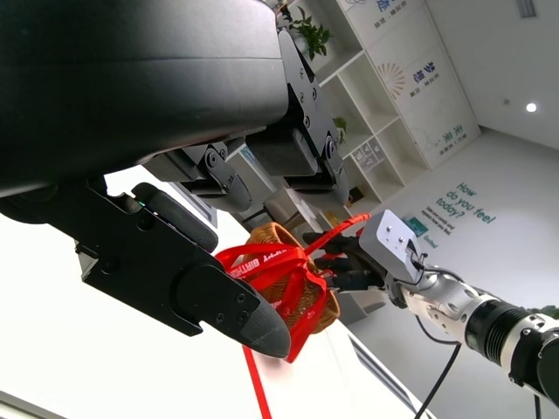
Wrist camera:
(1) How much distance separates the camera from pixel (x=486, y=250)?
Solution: 296.8 centimeters
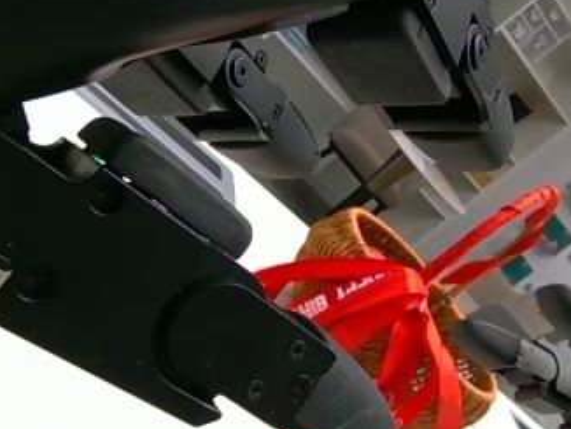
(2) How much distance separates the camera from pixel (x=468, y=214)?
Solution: 414.3 centimeters
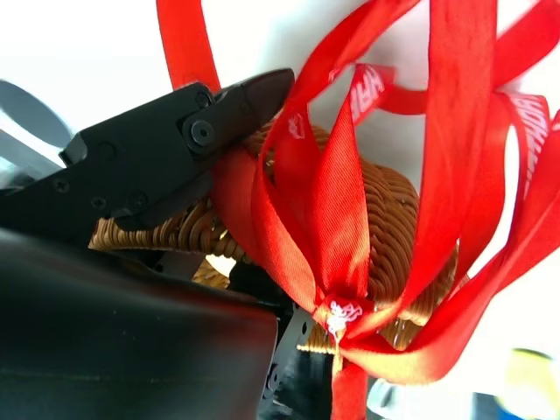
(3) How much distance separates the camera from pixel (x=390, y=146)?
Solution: 20.5 centimeters
